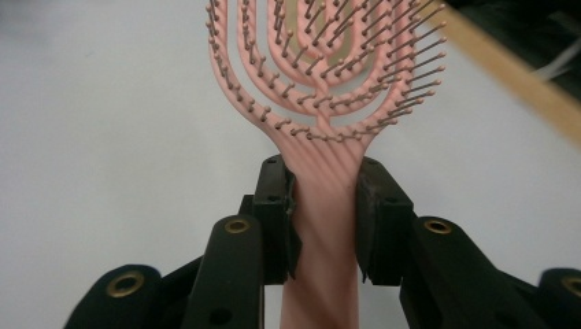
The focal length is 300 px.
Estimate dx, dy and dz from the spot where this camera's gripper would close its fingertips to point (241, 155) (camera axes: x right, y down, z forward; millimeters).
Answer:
(-50, -14, 141)

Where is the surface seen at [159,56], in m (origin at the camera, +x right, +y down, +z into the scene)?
(-0.133, -0.109, 0.302)

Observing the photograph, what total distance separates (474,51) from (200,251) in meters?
0.429

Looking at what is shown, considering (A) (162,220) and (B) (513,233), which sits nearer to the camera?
(A) (162,220)

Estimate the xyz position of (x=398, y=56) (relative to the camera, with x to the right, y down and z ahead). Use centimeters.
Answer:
(3.0, -3.0, 8.3)

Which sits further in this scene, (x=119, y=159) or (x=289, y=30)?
(x=119, y=159)

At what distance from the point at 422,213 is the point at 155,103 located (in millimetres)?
252

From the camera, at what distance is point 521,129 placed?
1.006 feet

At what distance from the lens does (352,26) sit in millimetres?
85

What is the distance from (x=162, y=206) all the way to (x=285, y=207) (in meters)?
0.177

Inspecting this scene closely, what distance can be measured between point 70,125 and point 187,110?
95 millimetres

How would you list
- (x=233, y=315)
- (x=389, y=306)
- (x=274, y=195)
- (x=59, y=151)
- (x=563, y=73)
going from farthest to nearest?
(x=563, y=73)
(x=59, y=151)
(x=389, y=306)
(x=274, y=195)
(x=233, y=315)

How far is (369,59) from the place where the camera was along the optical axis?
3.30 inches

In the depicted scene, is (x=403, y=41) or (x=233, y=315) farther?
(x=403, y=41)

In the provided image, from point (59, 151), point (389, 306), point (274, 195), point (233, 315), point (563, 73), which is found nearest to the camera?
point (233, 315)

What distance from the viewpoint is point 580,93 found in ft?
4.421

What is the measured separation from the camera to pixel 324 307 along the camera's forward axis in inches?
3.22

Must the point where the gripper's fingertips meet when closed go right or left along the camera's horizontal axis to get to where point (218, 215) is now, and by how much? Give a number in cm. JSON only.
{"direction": "left", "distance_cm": 6.2}

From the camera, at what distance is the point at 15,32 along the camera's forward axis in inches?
11.63

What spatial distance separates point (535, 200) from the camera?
0.859 ft

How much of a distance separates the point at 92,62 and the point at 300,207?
0.302 meters

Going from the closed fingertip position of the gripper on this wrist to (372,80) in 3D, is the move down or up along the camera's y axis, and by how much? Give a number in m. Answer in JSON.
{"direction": "up", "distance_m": 0.030}

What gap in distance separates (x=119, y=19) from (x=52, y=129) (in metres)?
0.152

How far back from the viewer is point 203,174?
0.240 meters

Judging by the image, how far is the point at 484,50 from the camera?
40.9 centimetres

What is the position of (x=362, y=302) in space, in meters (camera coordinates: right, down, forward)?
(0.050, 0.095, 0.204)

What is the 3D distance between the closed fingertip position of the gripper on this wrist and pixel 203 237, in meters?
0.133
